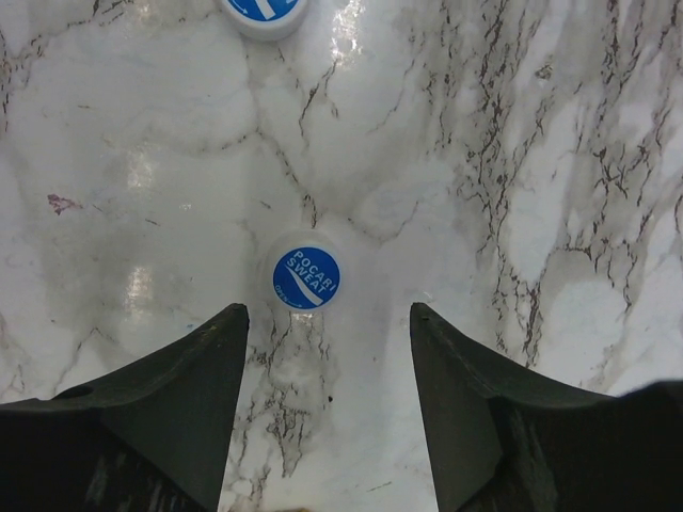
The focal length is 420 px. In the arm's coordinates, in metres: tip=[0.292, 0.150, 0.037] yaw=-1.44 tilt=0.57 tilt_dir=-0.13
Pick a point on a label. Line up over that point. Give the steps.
Label: at (306, 276)
Going straight down, the gripper lands at: (324, 303)
Gap right in the picture ≈ -0.006 m
Gap up in the picture ≈ 0.012 m
Picture right, in the arm's axes = (cos(yaw), sin(yaw)) = (cos(-1.44), sin(-1.44)) = (0.130, -0.991)
Picture up, in the arm's axes = (-sin(yaw), cos(yaw)) = (0.991, 0.130)
Move = gap right * picture right + gap up * picture up = -0.006 * (0.130, -0.991) + 0.012 * (0.991, 0.130) = (0.011, 0.008) m
New position = tip + move = (0.292, 0.150) + (0.011, 0.008) = (0.303, 0.158) m
Length of the move = sqrt(0.011^2 + 0.008^2) = 0.014 m
Lined up to begin with (within 0.02 m)? 0.014 < 0.02, so yes
